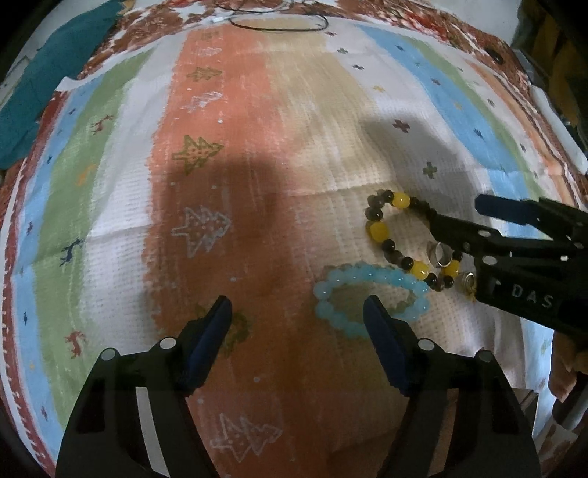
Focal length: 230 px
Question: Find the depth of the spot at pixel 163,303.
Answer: That's 11.7 cm.

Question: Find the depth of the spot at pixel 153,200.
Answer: That's 13.8 cm.

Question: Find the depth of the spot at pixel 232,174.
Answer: That's 15.1 cm.

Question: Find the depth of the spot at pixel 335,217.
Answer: That's 14.7 cm.

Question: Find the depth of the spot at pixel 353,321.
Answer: That's 12.7 cm.

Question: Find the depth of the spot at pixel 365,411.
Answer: That's 10.9 cm.

